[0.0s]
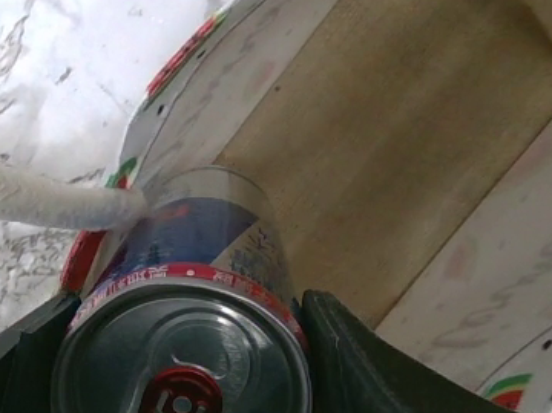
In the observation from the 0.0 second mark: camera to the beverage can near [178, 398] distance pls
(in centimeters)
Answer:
About 11.3 centimetres.
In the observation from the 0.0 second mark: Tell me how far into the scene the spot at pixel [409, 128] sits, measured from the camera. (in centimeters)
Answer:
About 29.5 centimetres.
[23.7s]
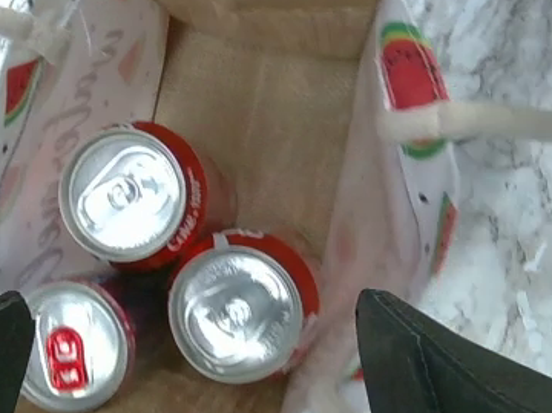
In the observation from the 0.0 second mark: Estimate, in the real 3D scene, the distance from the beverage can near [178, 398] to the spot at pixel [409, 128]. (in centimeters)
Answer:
About 21.3 centimetres.
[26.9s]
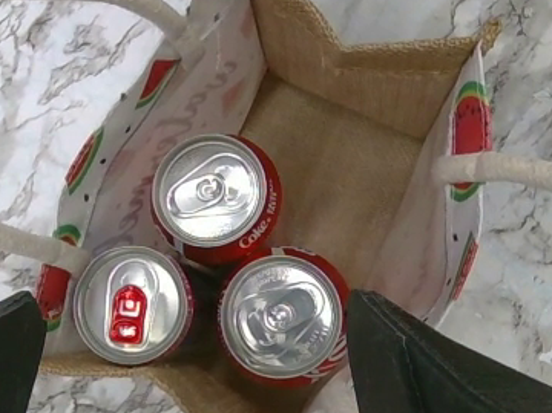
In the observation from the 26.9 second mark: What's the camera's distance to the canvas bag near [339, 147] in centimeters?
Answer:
About 39.2 centimetres.
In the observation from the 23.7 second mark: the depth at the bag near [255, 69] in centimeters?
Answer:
About 34.9 centimetres.
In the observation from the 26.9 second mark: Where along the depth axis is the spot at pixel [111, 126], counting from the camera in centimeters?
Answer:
About 26.0 centimetres.
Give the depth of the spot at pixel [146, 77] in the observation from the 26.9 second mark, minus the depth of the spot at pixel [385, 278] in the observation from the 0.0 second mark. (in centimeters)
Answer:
-4.0 centimetres.
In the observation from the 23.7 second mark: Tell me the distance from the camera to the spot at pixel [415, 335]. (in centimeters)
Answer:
About 11.2 centimetres.
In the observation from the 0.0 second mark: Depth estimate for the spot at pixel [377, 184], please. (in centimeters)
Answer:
About 29.8 centimetres.
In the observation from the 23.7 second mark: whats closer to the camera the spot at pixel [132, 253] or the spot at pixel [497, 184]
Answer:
The spot at pixel [132, 253].
